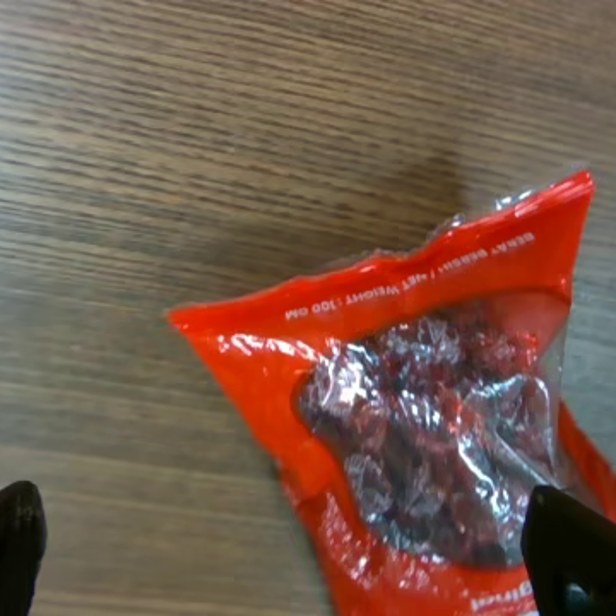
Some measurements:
### Tell me the along-axis distance from the gripper's tips to the snack bag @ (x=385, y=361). Give it in m.
0.049

### Operator question: how far should I jog the arm left/right and up/down to center on the snack bag? Give it in m. Use signs: + is right and down.
+0.025, -0.001

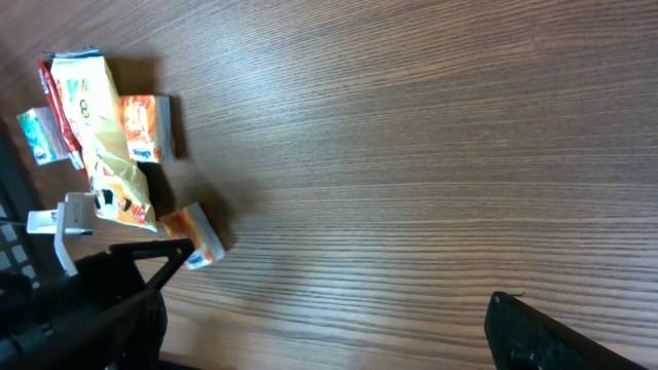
### Tell me the along-axis distance from the gripper's tips to the snack bag @ (x=80, y=73). Give it in m.
0.288

### Operator question: how far should I jog the arm left/right and up/down to center on the snack bag @ (x=80, y=73)? Give it in m. Count right and down as positive.
-0.258, -0.033

